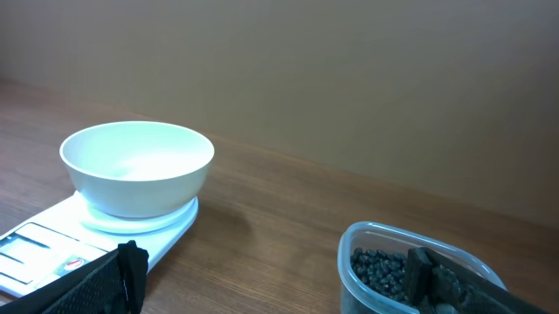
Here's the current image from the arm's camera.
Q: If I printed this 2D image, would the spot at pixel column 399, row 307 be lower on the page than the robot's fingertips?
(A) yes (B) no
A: A
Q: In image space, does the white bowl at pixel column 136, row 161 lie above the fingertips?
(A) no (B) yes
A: B
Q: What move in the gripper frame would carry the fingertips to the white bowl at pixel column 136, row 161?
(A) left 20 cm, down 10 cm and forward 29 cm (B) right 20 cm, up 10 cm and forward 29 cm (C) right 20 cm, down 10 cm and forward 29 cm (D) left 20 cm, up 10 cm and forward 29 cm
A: A
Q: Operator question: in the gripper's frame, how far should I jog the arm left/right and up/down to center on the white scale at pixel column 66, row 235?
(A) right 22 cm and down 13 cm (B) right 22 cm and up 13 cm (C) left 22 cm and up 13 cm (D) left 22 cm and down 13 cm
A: D
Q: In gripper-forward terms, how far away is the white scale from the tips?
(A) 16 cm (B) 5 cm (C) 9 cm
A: A
